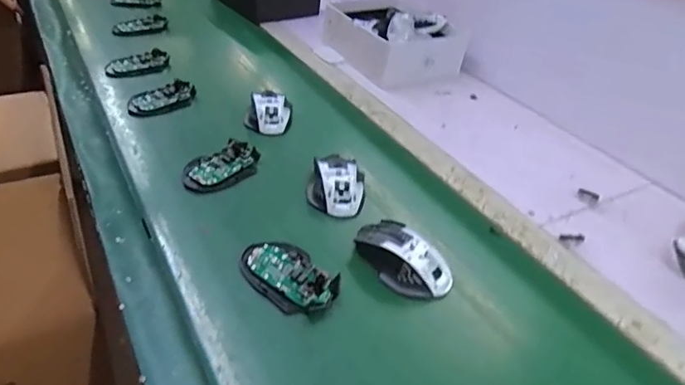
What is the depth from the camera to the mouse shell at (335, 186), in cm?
67.6
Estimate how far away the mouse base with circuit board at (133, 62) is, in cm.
96.7
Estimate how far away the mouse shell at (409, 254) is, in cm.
57.9
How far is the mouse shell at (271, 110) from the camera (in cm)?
81.6
